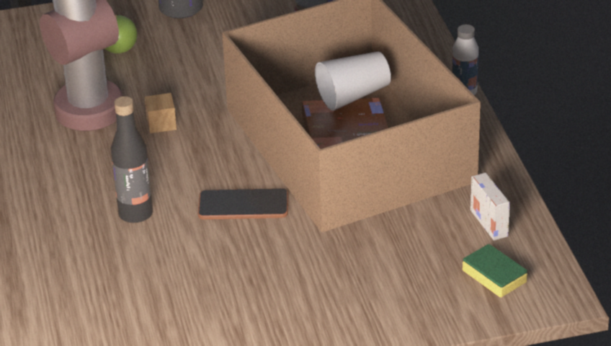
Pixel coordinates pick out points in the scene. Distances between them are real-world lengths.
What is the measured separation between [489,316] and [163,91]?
33.50 inches

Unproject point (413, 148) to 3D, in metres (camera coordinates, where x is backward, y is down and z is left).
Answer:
(-3.066, -0.042, -0.181)

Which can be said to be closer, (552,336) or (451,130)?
(552,336)

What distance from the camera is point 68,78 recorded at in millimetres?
3304

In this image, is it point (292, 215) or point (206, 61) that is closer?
point (292, 215)

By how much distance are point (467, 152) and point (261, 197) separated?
360mm

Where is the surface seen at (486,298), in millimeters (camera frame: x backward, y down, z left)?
(-2935, 201, -290)

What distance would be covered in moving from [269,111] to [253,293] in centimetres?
35.5

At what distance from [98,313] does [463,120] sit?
690 mm

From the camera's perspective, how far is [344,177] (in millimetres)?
3033

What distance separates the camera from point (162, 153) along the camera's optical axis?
10.729ft

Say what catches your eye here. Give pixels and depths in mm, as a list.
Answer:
- box (489, 206): 3028 mm

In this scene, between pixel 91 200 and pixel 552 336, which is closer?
pixel 552 336

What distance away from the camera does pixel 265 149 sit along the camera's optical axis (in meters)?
3.231

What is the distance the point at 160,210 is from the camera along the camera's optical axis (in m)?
3.139

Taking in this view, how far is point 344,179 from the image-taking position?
303.6cm

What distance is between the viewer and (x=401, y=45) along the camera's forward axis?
3.300 m

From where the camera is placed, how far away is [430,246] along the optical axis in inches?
119.82
